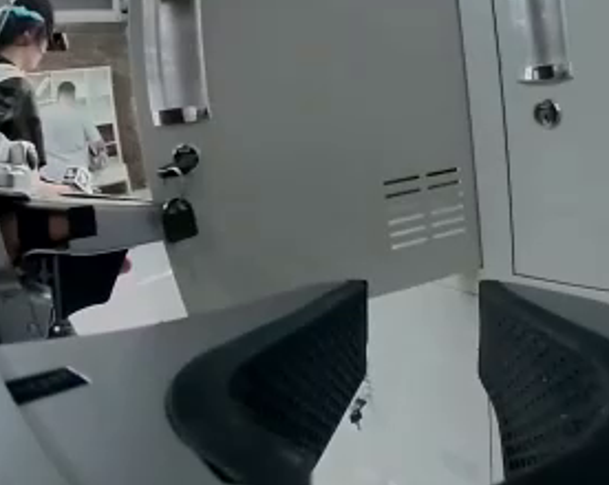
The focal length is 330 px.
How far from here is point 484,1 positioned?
174mm

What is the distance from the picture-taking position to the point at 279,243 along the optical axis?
266 mm

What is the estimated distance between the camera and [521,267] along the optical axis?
0.250m

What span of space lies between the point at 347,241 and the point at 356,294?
0.162 metres

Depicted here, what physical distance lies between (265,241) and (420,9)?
8.45 inches

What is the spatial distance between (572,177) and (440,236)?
12.1cm

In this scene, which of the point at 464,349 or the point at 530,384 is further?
the point at 464,349

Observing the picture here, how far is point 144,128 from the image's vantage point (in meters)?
0.235

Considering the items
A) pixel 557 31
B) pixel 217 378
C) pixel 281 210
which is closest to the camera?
pixel 217 378

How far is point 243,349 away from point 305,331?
17 mm

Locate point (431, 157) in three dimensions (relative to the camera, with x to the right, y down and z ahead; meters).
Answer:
(0.098, -0.064, 0.247)

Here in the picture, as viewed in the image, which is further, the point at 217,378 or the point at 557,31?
the point at 557,31

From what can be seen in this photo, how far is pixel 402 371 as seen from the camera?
47.0 cm

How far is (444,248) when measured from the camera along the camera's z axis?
277mm

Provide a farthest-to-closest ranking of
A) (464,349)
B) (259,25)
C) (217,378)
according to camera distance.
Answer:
(464,349), (259,25), (217,378)

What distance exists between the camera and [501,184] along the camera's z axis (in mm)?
232

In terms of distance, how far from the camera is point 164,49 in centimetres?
21.3

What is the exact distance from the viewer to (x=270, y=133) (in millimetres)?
236

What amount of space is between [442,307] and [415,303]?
3.8cm

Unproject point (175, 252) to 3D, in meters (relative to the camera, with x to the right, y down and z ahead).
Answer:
(-0.095, 0.010, 0.269)

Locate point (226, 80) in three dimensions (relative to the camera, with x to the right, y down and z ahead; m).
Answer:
(-0.060, -0.105, 0.222)

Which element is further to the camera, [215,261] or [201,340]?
[215,261]

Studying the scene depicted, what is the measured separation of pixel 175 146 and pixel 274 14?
0.379ft
